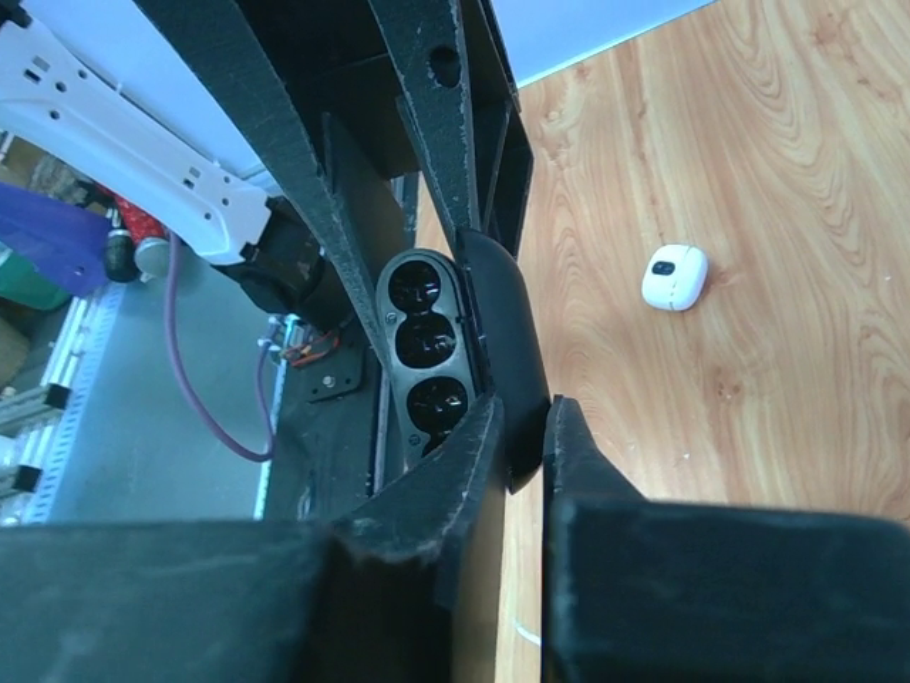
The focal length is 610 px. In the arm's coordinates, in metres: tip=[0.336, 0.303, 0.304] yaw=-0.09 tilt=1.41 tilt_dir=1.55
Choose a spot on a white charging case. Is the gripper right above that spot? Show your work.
White charging case: pixel (677, 269)
Going straight down, the gripper lands at: (711, 578)
Error right in the image: about 0.007 m (as if seen from straight overhead; perspective puts the point's pixel left of the landing spot)
Error up in the image: about 0.218 m
Image right, in the arm's axes = (cos(yaw), sin(yaw)) = (cos(-0.09), sin(-0.09)) = (0.996, -0.090)
Image up, in the arm's axes = (-sin(yaw), cos(yaw)) = (0.090, 0.996)
Move = error right * image right + error up * image up = 0.007 * (0.996, -0.090) + 0.218 * (0.090, 0.996) = (0.027, 0.216) m
Goal = tip + move = (0.336, 0.303) + (0.027, 0.216) = (0.363, 0.519) m
Distance to move = sqrt(0.027^2 + 0.216^2) = 0.218 m
Lined up (within 0.02 m)? 0.218 >= 0.02, so no
